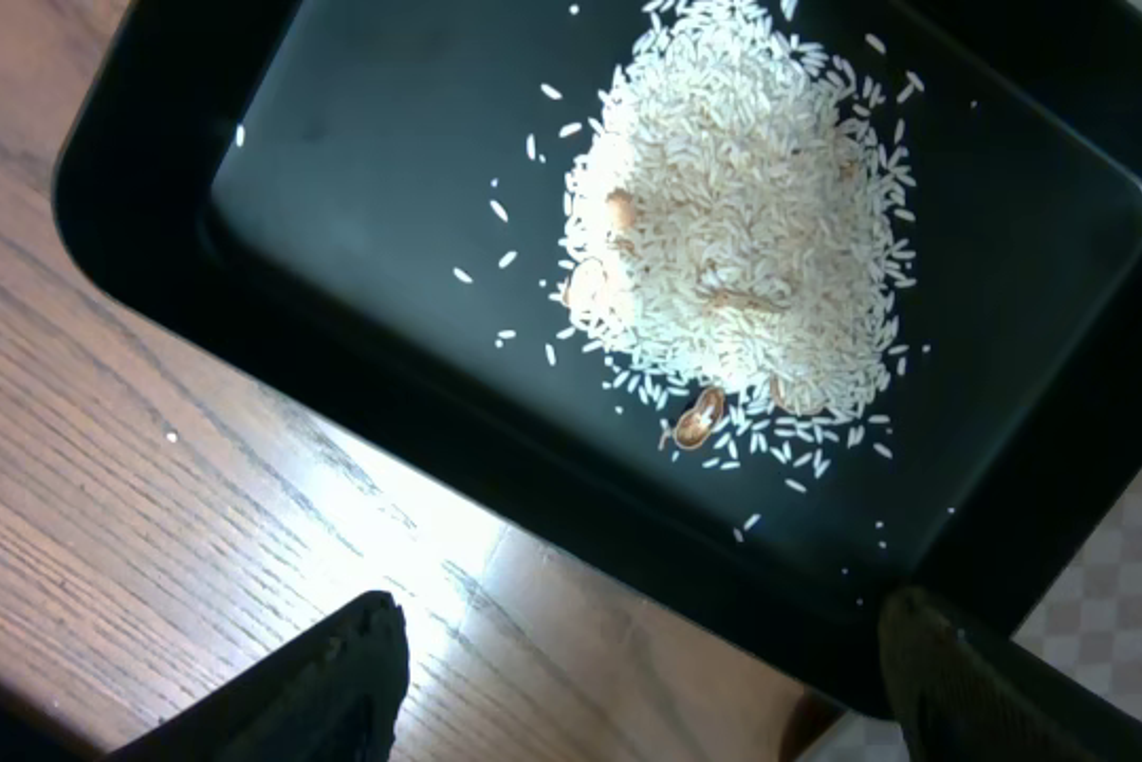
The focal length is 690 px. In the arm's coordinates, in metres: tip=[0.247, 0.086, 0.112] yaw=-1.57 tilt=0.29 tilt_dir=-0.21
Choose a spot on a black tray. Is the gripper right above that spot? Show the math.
Black tray: pixel (1111, 200)
Spot straight below the gripper: (612, 425)
Offset right in the image: about 0.152 m
Offset up in the image: about 0.070 m
Image right, in the arm's axes = (cos(yaw), sin(yaw)) = (cos(-1.57), sin(-1.57)) = (0.001, -1.000)
Image up, in the arm's axes = (-sin(yaw), cos(yaw)) = (1.000, 0.001)
Move = offset right * image right + offset up * image up = 0.152 * (0.001, -1.000) + 0.070 * (1.000, 0.001) = (0.070, -0.152) m
New position = tip + move = (0.247, 0.086) + (0.070, -0.152) = (0.317, -0.066) m
Distance to move = sqrt(0.070^2 + (-0.152)^2) = 0.167 m
Lined up (within 0.02 m)? 0.167 >= 0.02, so no
